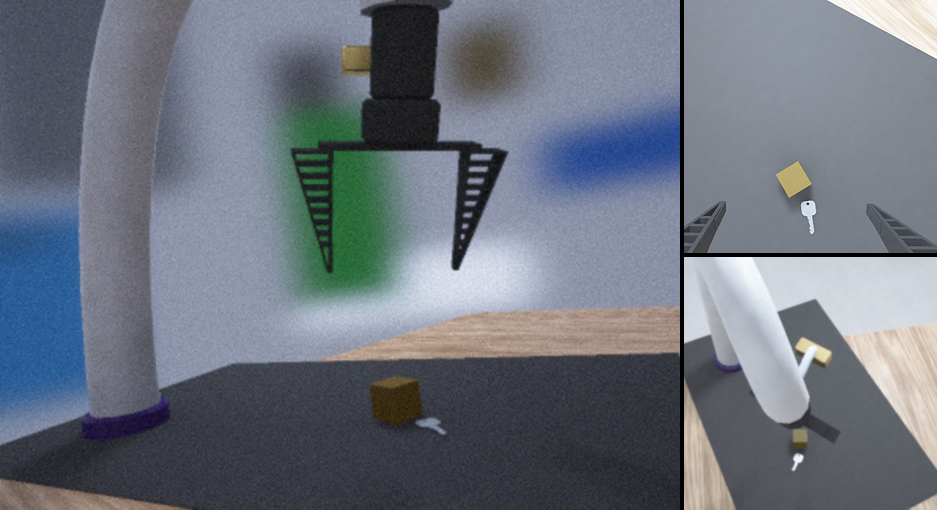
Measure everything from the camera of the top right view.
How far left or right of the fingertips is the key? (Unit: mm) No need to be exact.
right 22

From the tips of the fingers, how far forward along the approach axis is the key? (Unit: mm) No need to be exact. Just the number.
113

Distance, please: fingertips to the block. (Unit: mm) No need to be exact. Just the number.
106

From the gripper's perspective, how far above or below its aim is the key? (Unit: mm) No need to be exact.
down 71

